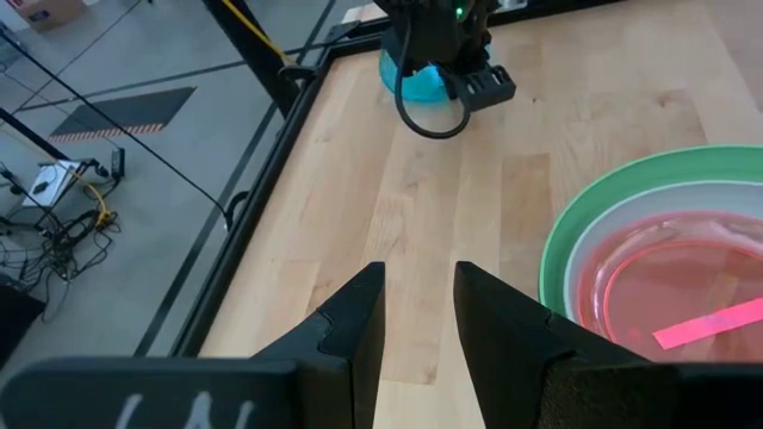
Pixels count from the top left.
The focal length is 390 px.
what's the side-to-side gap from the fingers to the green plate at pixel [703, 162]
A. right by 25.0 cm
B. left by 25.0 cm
A. right by 25.0 cm
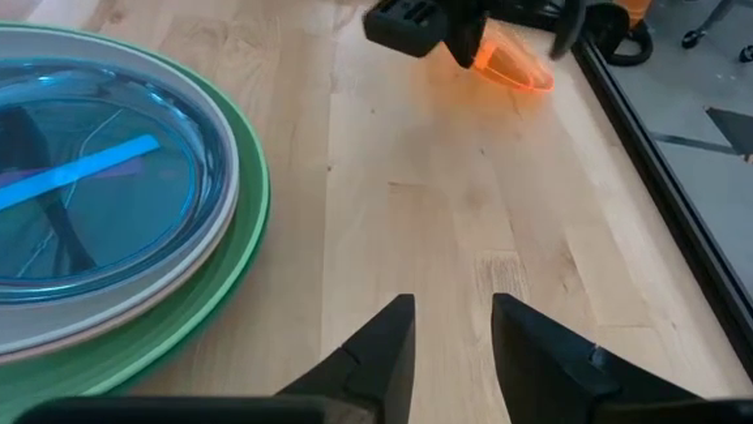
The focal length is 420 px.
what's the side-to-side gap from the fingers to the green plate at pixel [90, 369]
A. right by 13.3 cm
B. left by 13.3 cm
B. left by 13.3 cm
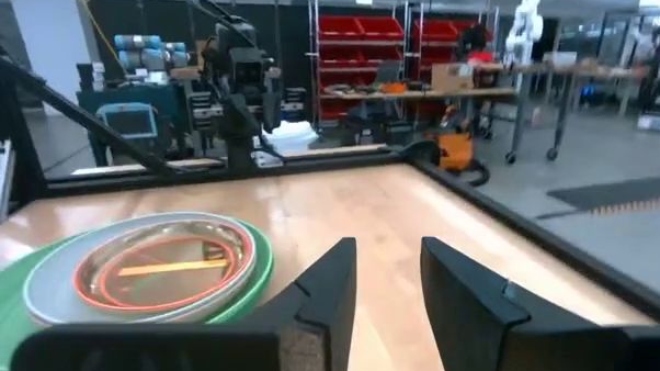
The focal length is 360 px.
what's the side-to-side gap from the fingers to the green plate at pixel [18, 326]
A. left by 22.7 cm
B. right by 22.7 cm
A. left by 22.7 cm
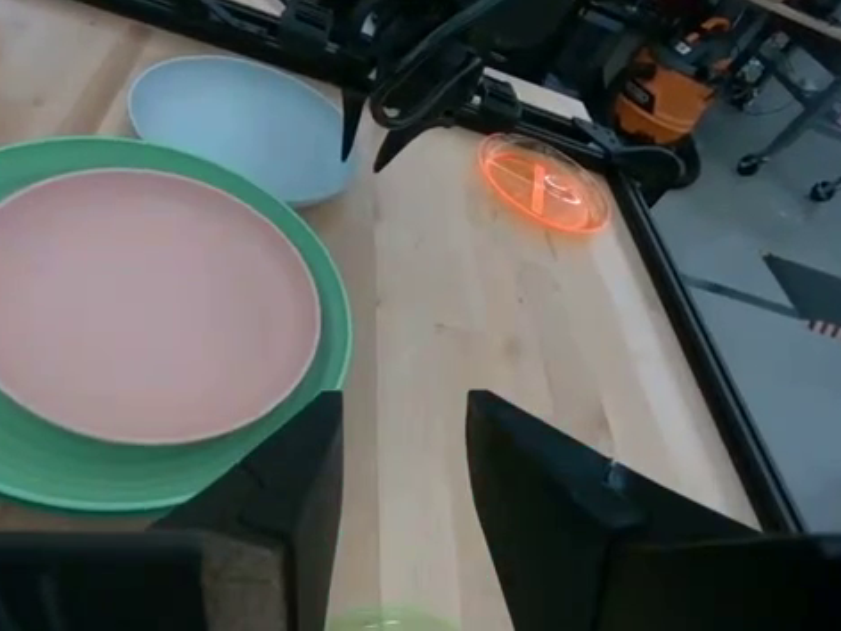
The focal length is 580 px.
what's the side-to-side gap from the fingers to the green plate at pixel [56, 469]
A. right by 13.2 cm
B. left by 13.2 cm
B. left by 13.2 cm
